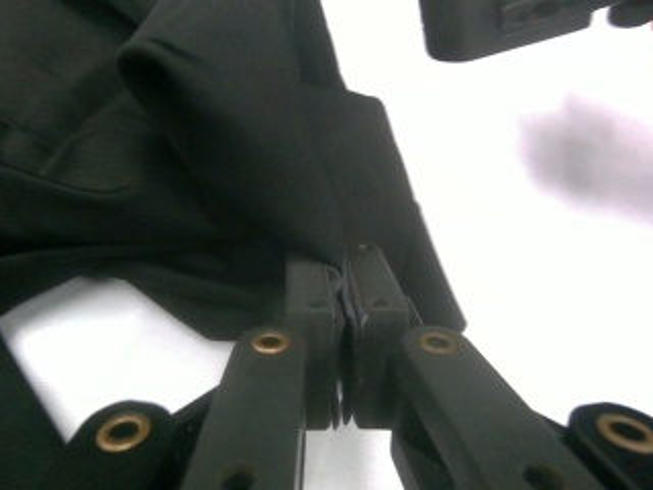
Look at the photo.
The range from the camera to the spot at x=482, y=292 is 5.9 in.
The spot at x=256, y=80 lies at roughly 3.7 in from the camera.
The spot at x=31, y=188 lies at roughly 3.5 in from the camera.
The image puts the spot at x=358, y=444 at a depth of 3.8 in.
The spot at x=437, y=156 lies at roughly 7.1 in from the camera.
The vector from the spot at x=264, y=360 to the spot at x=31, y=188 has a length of 2.5 in.
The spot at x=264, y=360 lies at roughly 2.6 in from the camera.
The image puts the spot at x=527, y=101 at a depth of 8.7 in.
